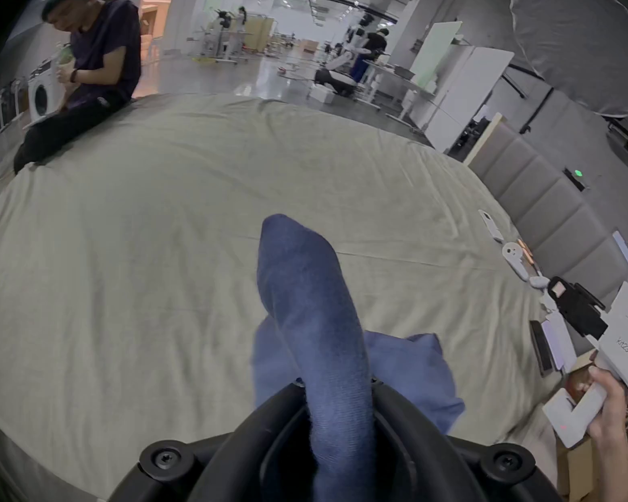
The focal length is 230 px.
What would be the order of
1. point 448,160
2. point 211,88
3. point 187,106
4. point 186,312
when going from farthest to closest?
point 211,88
point 448,160
point 187,106
point 186,312

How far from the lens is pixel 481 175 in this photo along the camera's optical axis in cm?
94.8

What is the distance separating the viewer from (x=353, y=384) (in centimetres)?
7.7

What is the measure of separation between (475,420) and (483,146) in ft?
4.179

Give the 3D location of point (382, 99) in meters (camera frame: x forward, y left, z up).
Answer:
(4.095, -1.355, 3.266)

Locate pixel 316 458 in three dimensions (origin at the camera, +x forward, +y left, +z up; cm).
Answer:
(6.4, 0.1, -8.0)

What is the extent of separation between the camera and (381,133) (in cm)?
88.4

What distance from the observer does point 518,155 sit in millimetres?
717

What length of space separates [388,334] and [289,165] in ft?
1.340

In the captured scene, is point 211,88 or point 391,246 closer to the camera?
point 391,246

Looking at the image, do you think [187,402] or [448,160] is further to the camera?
[448,160]

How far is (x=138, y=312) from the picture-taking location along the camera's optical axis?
0.735ft

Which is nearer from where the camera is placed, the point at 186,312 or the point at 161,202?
the point at 186,312

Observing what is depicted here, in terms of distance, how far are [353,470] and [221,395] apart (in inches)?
7.63

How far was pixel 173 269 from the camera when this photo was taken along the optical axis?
27.4 centimetres

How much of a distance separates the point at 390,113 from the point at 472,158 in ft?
10.600

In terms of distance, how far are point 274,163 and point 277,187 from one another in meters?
0.094

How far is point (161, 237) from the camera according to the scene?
0.298 m

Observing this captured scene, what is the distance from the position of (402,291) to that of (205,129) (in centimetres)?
63.0

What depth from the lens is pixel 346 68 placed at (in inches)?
131.52

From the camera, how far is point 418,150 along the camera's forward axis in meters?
0.902

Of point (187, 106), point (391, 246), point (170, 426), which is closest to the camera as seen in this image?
point (170, 426)

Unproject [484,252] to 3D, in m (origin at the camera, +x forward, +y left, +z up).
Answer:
(0.535, -0.483, 0.004)
